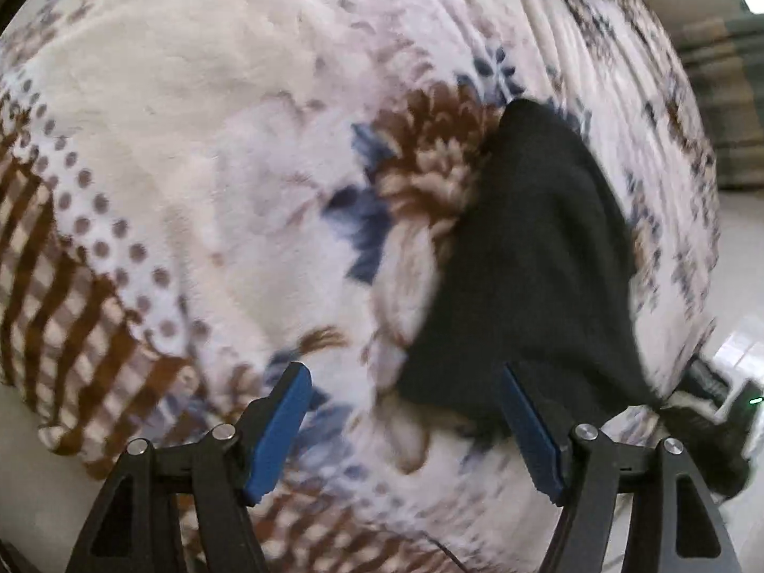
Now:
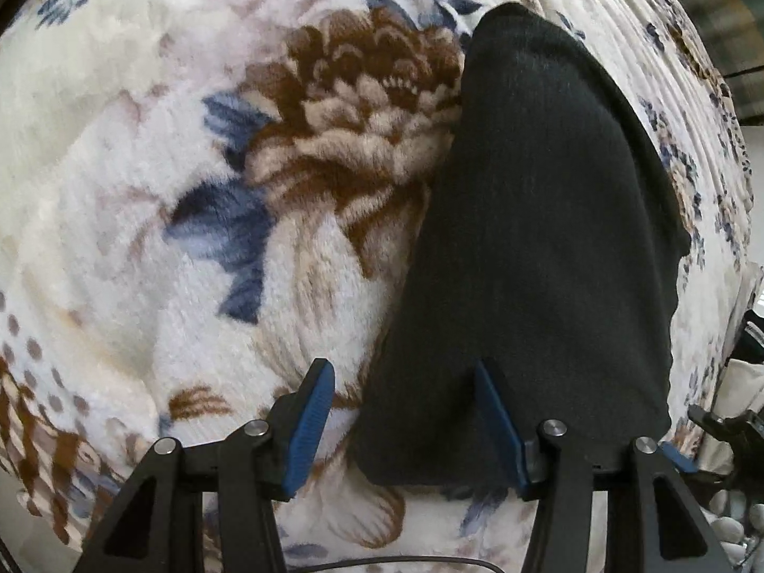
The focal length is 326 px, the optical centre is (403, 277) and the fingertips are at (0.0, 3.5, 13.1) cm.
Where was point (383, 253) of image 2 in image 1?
[447, 256]
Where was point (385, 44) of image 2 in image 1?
[465, 115]
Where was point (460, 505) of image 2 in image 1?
[465, 443]
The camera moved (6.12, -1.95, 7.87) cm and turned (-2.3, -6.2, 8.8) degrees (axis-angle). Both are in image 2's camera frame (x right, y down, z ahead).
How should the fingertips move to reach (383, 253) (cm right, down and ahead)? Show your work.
Match in image 1: (447, 256)
Lens distortion: small
Without the rotation = (447, 256) rotated by (2.3, 6.2, -8.8) degrees = (479, 233)
Shift in x = 479 - 383 = 96 px
Pixels from centre = 479 - 403 = 76 px
Depth = (focal length × move right - pixels from centre × move ahead) / shift = (326 × 6.12 - 76 × 7.87) / 96 = (1995.12 - 598.12) / 96 = 1397 / 96 = 14.6 cm
Right of the camera = (x - centre x) × depth / focal length = (383 - 403) × 14.6 / 326 = -0.9 cm
Down from the camera = (y - centre y) × depth / focal length = (253 - 277) × 14.6 / 326 = -1.1 cm
Offset = (right, down, depth) - fingertips = (-0.9, -1.1, 14.6) - (0.0, 3.5, 13.1) = (-0.9, -4.6, 1.5) cm
Between the fingers? no
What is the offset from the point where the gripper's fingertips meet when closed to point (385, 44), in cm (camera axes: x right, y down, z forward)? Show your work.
Match in image 1: (465, 115)
Lens distortion: too large to triangulate
Depth by eye ≈ 13.9 cm
Right of the camera ≈ -0.9 cm
Down from the camera ≈ -12.3 cm
Offset = (right, down, depth) - fingertips = (-0.9, -12.3, 13.9) - (0.0, 3.5, 13.1) = (-0.9, -15.8, 0.8) cm
Between the fingers? no
